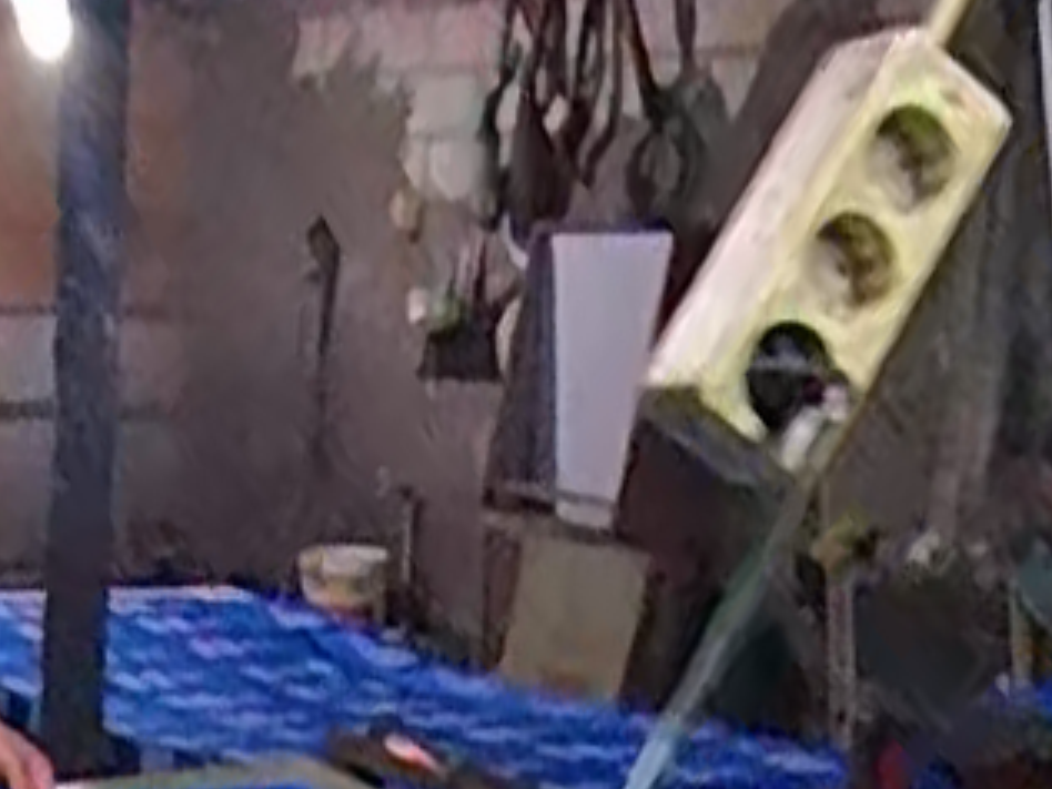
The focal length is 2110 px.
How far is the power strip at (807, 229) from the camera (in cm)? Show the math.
Edges: (944, 47), (706, 464)
Real span ~ 16.4 cm
Apparent span = sqrt((944 - 706)**2 + (464 - 47)**2) = 480 px
Depth = focal length * real span / apparent span = 2110 * 16.4 / 480 = 72.1 cm
